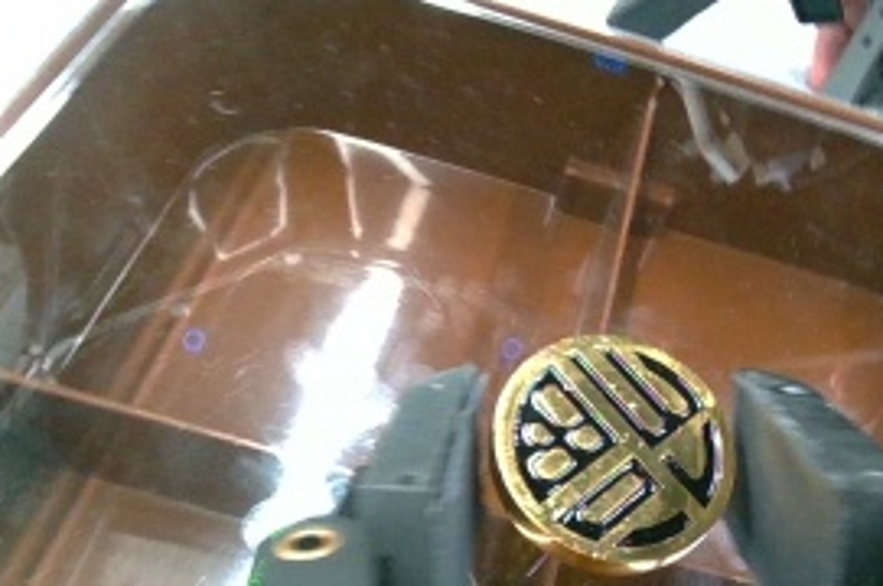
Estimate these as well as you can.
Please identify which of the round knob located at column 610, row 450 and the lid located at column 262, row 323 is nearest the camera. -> The round knob, by the look of it.
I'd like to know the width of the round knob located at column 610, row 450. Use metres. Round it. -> roughly 0.03m
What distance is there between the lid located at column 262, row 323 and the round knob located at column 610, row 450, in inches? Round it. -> Estimated: 5in.
